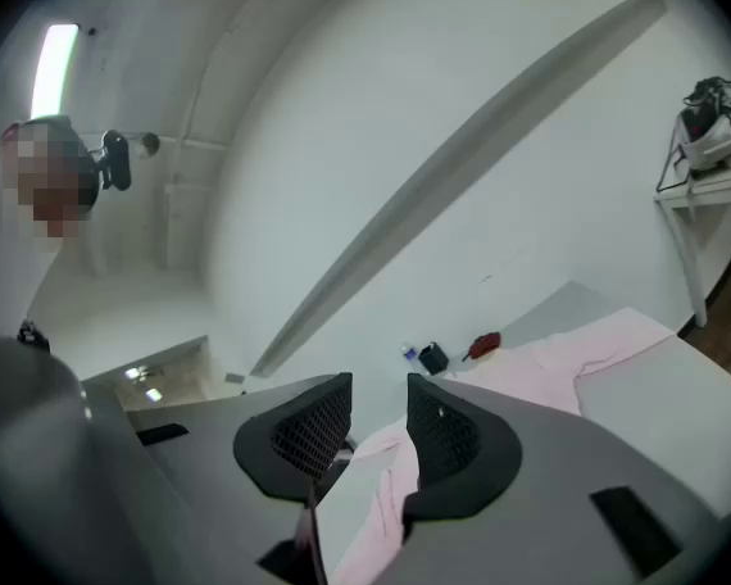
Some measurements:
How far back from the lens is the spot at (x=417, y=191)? approx. 771 mm
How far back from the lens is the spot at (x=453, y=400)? approx. 75 mm
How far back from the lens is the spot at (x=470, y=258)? approx. 752 mm
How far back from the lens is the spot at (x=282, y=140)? approx. 835 mm
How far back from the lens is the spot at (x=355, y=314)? approx. 1060 mm
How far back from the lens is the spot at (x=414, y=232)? approx. 824 mm
